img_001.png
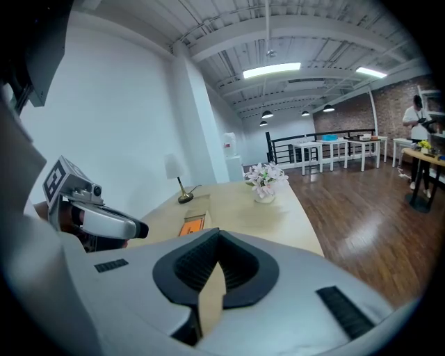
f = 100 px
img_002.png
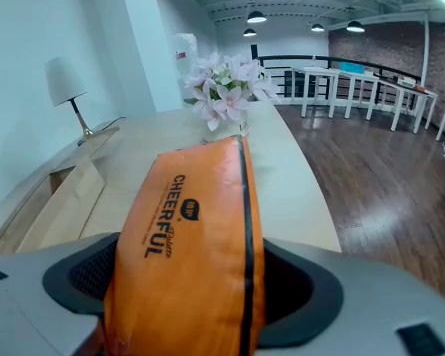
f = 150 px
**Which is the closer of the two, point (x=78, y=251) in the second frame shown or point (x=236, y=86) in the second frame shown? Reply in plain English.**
Between point (x=78, y=251) in the second frame shown and point (x=236, y=86) in the second frame shown, the one more in the foreground is point (x=78, y=251) in the second frame shown.

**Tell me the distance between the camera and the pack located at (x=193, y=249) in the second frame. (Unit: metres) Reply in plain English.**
The z-distance from the camera to the pack located at (x=193, y=249) in the second frame is 0.08 metres.

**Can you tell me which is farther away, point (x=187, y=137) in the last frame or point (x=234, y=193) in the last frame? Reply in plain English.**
Between point (x=234, y=193) in the last frame and point (x=187, y=137) in the last frame, the one that lies farther from the camera is point (x=187, y=137) in the last frame.

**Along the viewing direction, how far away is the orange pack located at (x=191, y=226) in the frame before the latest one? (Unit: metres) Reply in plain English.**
Relative to the camera, the orange pack located at (x=191, y=226) in the frame before the latest one sits at a depth of 0.36 metres.

